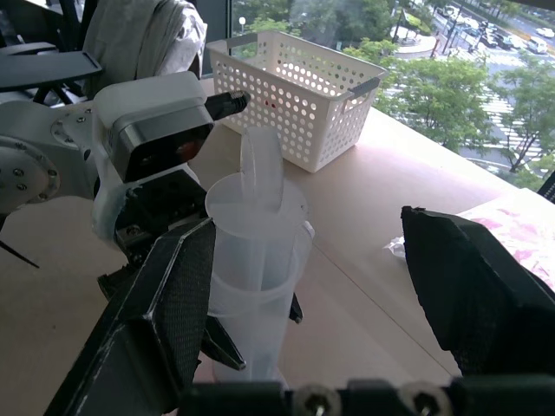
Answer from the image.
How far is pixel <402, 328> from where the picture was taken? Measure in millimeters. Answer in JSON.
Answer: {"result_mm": 354}
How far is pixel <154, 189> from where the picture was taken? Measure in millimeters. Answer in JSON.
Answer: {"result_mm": 202}
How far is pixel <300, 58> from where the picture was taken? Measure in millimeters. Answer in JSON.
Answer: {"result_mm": 639}
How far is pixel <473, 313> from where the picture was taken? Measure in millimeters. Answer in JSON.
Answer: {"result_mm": 68}
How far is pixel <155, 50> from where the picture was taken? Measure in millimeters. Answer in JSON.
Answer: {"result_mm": 1018}
